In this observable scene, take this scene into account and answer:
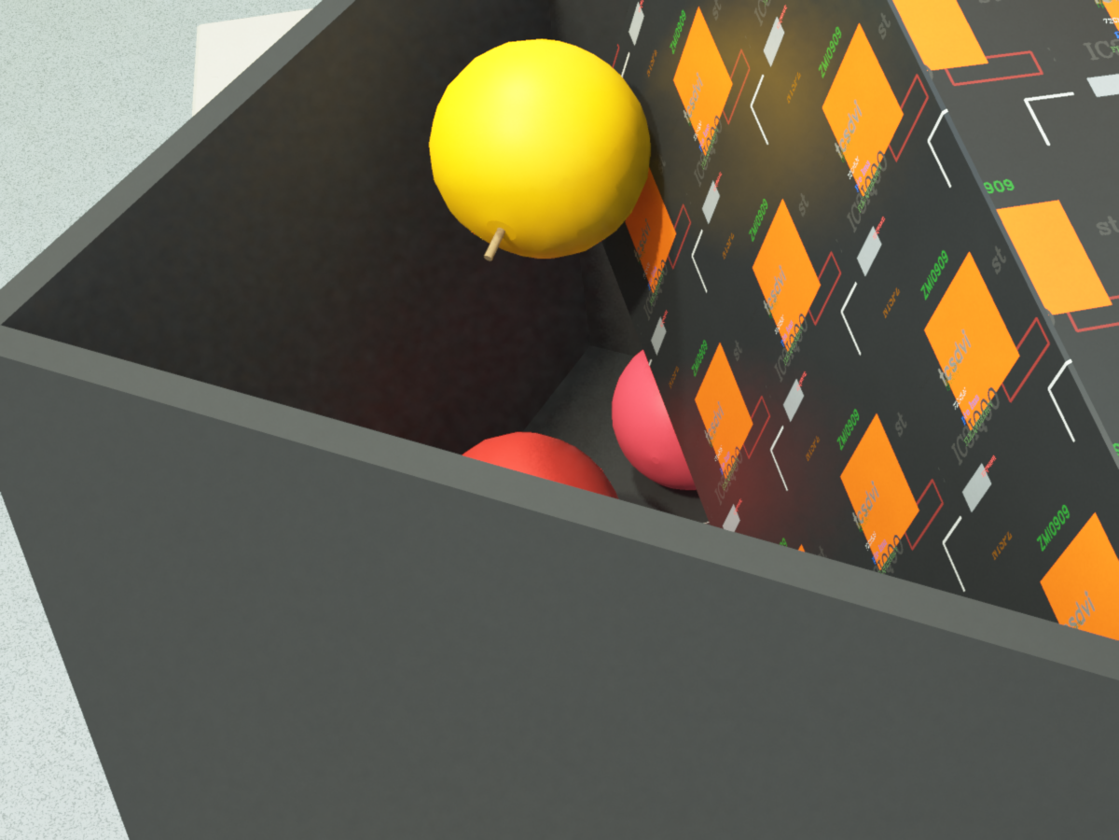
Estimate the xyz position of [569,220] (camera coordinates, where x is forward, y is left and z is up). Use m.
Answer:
(0.619, -0.003, 0.057)

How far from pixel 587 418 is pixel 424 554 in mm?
333

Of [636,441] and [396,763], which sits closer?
[396,763]

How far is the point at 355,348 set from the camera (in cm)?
70.0

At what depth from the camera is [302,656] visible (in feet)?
1.81

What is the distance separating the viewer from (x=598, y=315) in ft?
2.79

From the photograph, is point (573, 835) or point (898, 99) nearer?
point (898, 99)

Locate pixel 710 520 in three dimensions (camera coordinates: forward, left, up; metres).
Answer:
(0.649, -0.045, -0.030)

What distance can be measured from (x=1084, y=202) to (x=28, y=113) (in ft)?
7.74

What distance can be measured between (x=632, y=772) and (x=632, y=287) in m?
0.21

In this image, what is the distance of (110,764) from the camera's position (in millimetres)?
643

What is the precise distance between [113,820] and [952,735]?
1.44 meters

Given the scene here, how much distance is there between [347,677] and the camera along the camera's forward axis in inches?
21.60

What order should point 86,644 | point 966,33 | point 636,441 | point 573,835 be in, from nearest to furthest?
point 966,33
point 573,835
point 86,644
point 636,441

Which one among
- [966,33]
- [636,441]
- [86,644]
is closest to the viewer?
[966,33]

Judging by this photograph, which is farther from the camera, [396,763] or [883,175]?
[396,763]

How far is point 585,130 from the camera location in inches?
24.03

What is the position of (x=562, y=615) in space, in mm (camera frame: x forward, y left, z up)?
(488, -1, -44)

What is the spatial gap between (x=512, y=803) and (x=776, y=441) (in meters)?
0.12

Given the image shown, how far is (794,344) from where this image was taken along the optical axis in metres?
0.57

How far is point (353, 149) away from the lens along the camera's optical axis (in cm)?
67.1

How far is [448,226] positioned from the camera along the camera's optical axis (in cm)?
73.6

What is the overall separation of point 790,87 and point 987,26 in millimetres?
68
